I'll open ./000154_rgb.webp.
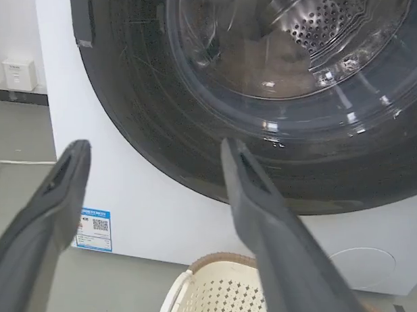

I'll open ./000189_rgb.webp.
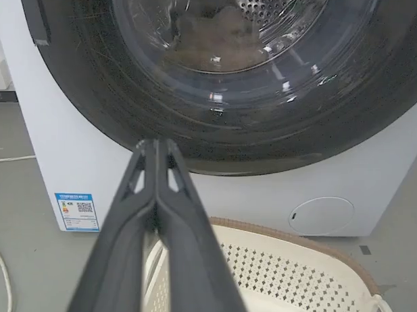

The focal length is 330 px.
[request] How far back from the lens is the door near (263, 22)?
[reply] About 43.1 cm.
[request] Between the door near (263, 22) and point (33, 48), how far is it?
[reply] About 30.0 cm.
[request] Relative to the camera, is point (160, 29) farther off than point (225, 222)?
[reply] No.
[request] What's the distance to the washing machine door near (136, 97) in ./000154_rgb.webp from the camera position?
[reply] About 38.0 cm.
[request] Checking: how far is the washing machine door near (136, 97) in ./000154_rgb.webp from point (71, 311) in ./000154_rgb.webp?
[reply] About 40.0 cm.
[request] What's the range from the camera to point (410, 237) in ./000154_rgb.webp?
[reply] About 54.4 cm.
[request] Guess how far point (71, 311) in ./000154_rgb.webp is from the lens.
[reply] About 54.9 cm.
